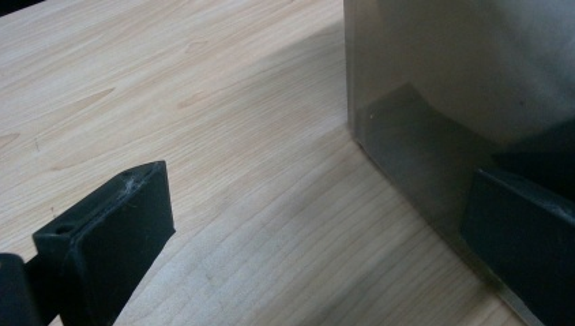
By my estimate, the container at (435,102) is 104 mm from the camera.
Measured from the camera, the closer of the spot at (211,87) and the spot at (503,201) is the spot at (503,201).
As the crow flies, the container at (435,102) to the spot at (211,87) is 164 mm.
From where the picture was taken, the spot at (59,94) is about 235 mm away.
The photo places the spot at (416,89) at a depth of 109 mm.
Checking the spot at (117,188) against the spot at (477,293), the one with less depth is the spot at (117,188).
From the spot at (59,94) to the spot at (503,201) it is 294 mm.
